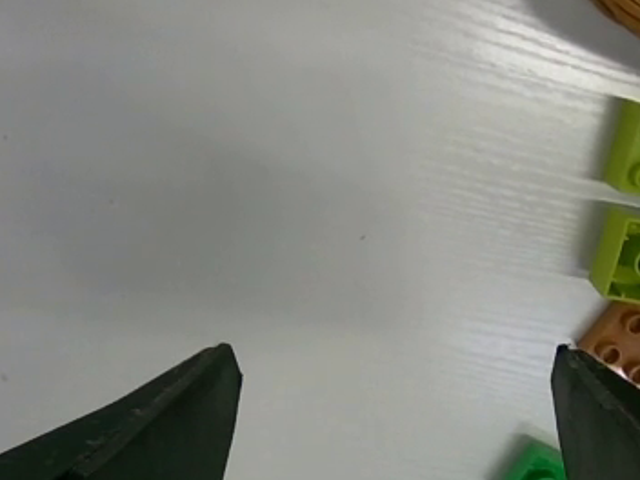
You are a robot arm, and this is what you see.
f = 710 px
In camera coordinates, the spot at [379, 477] has a depth of thirty centimetres.
The z-distance from the camera to the spot at [170, 40] is twenty-five centimetres.
The image puts the spot at [410, 222] at a depth of twenty-seven centimetres.
The spot at [297, 159] has a depth from the camera of twenty-six centimetres.
Measured in 3D, the distance from the spot at [410, 222] to the spot at [633, 110] is nine centimetres.
The z-distance from the camera to the spot at [295, 275] is twenty-eight centimetres.
